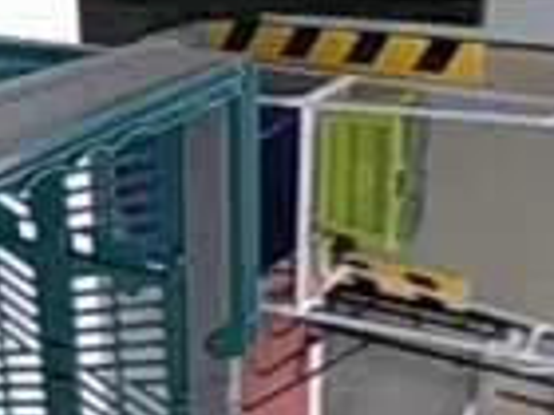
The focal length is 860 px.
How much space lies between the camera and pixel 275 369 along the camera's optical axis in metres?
3.326

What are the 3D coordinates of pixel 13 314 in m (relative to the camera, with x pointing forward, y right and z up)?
(0.586, -0.180, -0.072)

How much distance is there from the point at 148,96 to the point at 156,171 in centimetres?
12.5

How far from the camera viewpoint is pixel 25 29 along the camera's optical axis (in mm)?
639

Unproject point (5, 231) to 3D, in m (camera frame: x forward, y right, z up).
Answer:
(0.563, -0.180, -0.015)

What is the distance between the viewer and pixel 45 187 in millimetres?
533

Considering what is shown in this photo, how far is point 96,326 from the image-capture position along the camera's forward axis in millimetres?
554

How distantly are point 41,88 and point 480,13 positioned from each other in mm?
1413

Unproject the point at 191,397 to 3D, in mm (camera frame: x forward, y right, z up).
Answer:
(534, -53, -113)

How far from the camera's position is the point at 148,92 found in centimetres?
36.8

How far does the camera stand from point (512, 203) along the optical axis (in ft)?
7.420

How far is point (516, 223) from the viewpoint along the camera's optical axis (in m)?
2.274

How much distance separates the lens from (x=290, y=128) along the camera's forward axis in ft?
7.025

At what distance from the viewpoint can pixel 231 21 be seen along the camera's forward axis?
2.490 meters
